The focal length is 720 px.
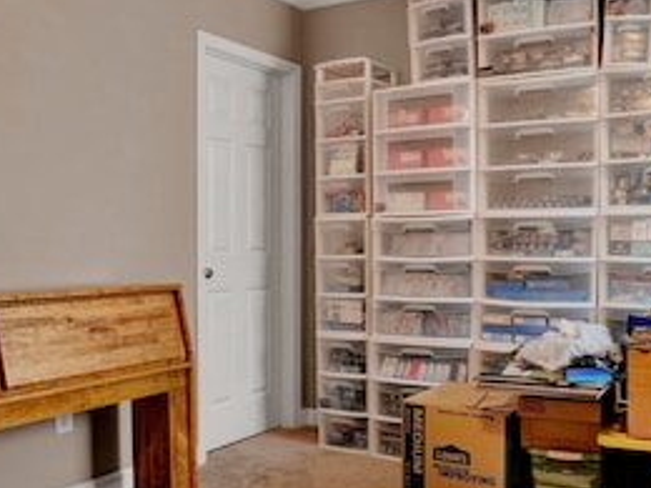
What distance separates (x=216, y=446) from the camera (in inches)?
159

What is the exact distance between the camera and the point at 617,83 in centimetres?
321

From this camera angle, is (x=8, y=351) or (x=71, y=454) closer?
(x=8, y=351)

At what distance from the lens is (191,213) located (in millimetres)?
3793

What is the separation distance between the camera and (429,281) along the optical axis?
3.71 metres

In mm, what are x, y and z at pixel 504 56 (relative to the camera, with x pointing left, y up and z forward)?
(-907, 942, 3526)

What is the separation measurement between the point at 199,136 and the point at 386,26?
4.20 ft

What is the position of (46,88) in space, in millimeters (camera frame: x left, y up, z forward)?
(1137, 648, 3142)

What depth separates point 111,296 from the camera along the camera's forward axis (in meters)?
2.98

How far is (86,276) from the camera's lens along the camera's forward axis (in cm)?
330

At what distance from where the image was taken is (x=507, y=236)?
351 centimetres

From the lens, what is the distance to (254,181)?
4340mm

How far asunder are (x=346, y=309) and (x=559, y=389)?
1.45m

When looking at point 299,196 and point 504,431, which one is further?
point 299,196

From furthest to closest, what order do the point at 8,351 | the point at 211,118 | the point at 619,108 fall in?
the point at 211,118
the point at 619,108
the point at 8,351

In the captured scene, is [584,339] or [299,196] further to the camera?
[299,196]

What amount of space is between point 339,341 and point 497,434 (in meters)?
1.29

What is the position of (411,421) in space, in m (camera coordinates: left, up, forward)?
(-0.39, -0.76, 3.12)

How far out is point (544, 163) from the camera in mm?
3346

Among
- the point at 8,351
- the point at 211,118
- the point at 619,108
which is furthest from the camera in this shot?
the point at 211,118

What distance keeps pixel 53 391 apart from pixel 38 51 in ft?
4.61

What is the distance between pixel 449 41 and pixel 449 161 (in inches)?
24.3

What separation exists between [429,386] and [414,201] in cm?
95
